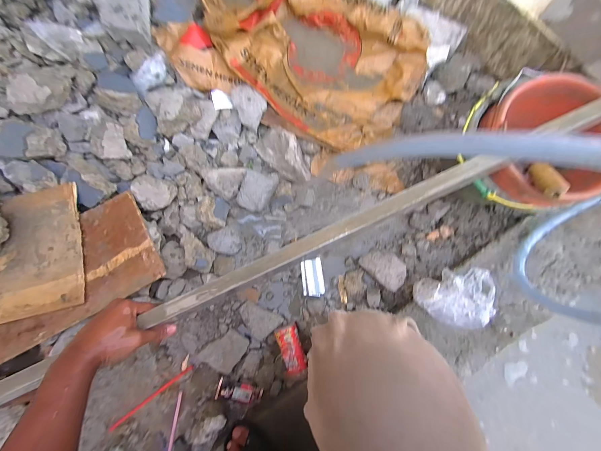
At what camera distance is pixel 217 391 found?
645 mm

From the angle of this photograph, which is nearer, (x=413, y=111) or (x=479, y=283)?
(x=479, y=283)

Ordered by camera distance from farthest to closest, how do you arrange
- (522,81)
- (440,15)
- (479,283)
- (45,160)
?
(440,15) > (45,160) > (479,283) > (522,81)

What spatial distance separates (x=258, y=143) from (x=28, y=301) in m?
0.675

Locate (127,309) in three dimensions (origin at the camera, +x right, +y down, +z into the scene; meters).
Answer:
(-0.267, 0.129, 0.398)

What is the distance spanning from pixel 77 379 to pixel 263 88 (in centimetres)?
73.5

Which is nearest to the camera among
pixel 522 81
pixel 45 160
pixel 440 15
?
pixel 522 81

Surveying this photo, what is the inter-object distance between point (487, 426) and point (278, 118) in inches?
39.18

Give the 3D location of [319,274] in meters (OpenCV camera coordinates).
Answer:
(0.050, 0.128, 0.670)

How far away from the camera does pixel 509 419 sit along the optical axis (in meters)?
0.666

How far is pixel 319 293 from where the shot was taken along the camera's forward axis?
0.662 m

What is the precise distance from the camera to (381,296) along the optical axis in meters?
0.667

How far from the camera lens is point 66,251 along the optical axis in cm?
60.9

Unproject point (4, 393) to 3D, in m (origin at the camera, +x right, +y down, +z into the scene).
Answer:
(-0.503, 0.286, 0.437)

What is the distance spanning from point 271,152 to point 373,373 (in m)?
0.612

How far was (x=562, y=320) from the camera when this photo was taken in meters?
0.690

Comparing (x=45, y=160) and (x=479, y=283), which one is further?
(x=45, y=160)

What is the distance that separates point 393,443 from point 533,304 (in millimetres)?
607

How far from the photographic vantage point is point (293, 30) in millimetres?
778

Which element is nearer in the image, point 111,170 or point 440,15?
point 111,170

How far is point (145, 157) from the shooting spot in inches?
28.88

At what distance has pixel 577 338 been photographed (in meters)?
0.687

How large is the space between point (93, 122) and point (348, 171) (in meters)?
0.721
